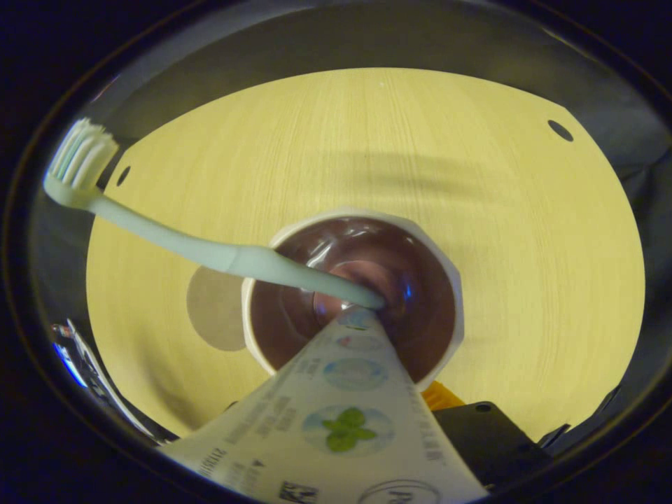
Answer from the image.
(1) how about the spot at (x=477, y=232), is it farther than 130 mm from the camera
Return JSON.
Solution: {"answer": true}
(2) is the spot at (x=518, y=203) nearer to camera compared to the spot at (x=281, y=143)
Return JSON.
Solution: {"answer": true}
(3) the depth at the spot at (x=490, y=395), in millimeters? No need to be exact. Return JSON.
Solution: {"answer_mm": 127}
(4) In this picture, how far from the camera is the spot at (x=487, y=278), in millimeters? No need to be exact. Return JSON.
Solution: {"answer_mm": 153}
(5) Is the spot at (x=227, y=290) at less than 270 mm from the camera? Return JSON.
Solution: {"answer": true}
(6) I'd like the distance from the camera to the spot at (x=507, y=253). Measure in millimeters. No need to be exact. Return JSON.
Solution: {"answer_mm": 154}
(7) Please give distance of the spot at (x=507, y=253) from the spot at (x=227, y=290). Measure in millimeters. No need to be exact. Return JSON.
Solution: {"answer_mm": 254}
